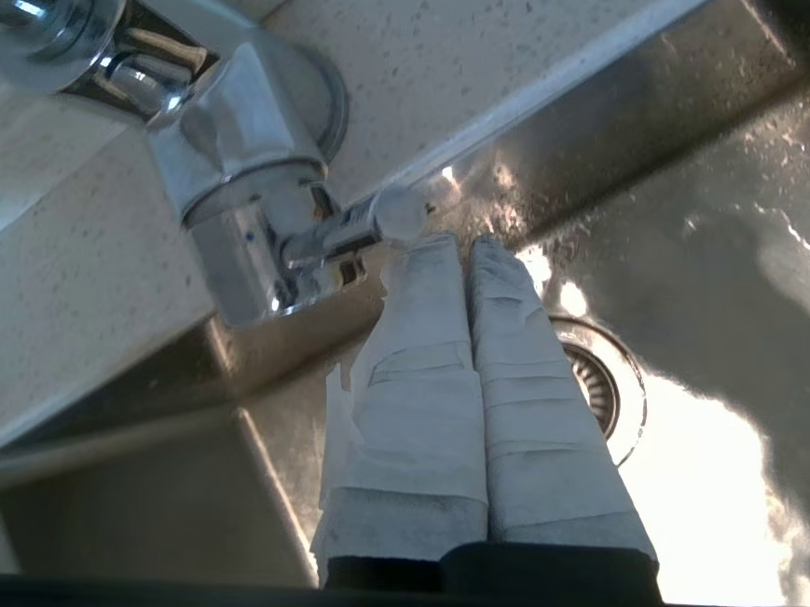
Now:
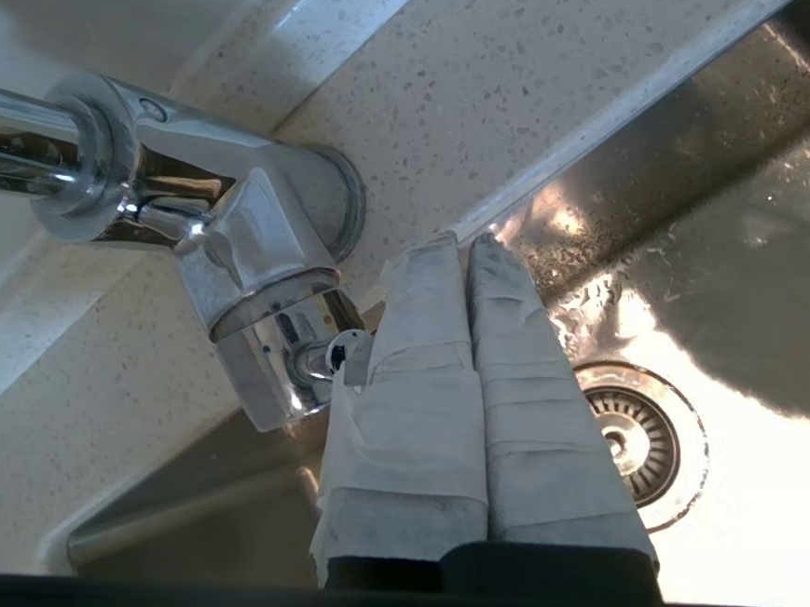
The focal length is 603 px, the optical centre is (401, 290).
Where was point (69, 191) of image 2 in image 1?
[37, 28]
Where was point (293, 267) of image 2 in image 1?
[279, 155]
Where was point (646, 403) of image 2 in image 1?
[592, 360]
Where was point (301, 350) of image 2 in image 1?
[286, 241]
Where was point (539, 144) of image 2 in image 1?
[538, 64]
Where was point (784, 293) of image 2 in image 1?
[732, 260]
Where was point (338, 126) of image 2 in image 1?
[324, 29]
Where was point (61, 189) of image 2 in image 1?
[28, 23]
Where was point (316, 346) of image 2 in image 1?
[303, 237]
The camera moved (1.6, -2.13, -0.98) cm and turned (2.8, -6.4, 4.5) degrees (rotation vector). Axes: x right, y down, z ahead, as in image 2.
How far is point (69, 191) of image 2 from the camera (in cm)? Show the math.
In image 1: (37, 28)
Lens distortion: small
Without the rotation = (37, 28) rotated by (-2.8, 6.4, -4.5) degrees = (112, 101)
Parallax in y = 101 − 191 = -90 px
Pixels from centre = 101 − 290 = -189 px
Depth = (focal length × move down − pixels from centre × move ahead) / parallax = (603 × (-2.13) − (-189) × (-0.98)) / (-90) = (-1284.39 − 185.22) / (-90) = -1469.61 / (-90) = 16.3 cm
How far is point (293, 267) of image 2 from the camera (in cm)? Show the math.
In image 1: (279, 155)
Lens distortion: small
Without the rotation = (279, 155) rotated by (-2.8, 6.4, -4.5) degrees = (340, 195)
Parallax in y = 195 − 267 = -72 px
Pixels from centre = 195 − 290 = -95 px
Depth = (focal length × move down − pixels from centre × move ahead) / parallax = (603 × (-2.13) − (-95) × (-0.98)) / (-72) = (-1284.39 − 93.1) / (-72) = -1377.49 / (-72) = 19.1 cm
